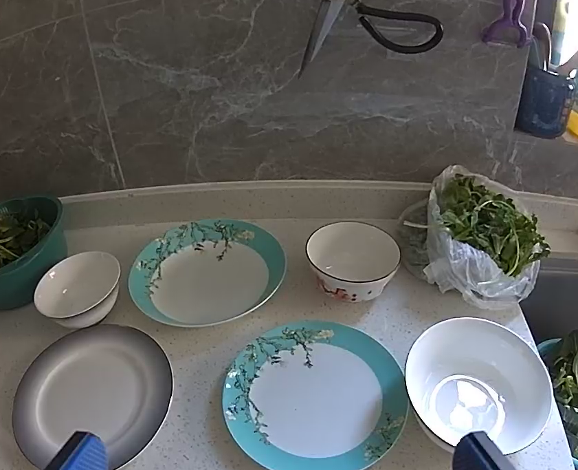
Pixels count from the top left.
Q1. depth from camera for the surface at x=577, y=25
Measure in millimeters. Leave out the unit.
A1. 470

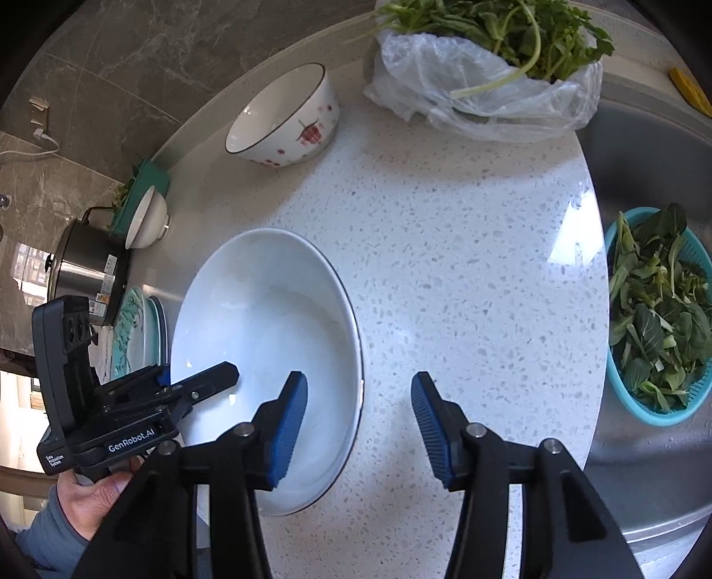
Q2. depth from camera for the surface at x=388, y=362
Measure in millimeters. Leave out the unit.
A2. 152

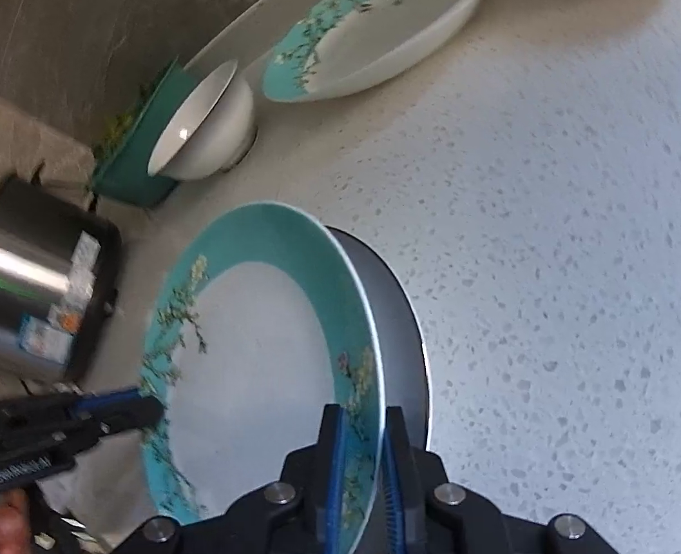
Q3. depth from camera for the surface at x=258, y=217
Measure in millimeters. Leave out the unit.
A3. 176

